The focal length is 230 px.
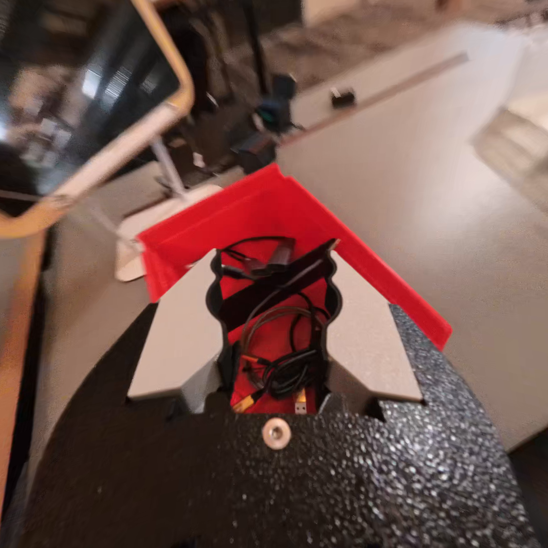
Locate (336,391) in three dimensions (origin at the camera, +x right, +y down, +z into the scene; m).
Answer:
(0.020, 0.037, 0.072)

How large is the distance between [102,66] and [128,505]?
1.357 ft

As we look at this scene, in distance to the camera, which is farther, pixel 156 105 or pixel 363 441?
pixel 156 105

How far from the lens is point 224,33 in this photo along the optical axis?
2.973m

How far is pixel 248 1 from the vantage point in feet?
4.710

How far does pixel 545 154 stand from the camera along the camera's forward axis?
36.7cm

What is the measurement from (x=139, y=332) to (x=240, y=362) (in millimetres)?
227

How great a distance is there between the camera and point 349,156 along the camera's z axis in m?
0.459

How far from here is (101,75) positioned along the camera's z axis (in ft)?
0.904

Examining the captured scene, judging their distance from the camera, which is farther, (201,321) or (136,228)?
(136,228)

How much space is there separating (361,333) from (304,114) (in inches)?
25.50

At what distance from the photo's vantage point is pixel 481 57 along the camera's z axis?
21.69 inches

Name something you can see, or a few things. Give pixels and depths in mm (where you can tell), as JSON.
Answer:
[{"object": "black divider", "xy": [267, 293], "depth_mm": 269}, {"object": "red bin", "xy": [370, 267], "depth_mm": 226}, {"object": "wood-framed dark panel", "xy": [89, 104], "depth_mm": 271}, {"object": "clear bin", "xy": [519, 148]}, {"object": "grey hub", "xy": [278, 261], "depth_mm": 242}]

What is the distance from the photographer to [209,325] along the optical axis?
0.264 ft

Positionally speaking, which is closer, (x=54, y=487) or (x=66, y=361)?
(x=54, y=487)

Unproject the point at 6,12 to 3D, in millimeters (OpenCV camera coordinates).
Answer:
(-252, -246, 216)

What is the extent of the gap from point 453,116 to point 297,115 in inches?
13.15

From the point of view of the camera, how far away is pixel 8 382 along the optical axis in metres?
0.304
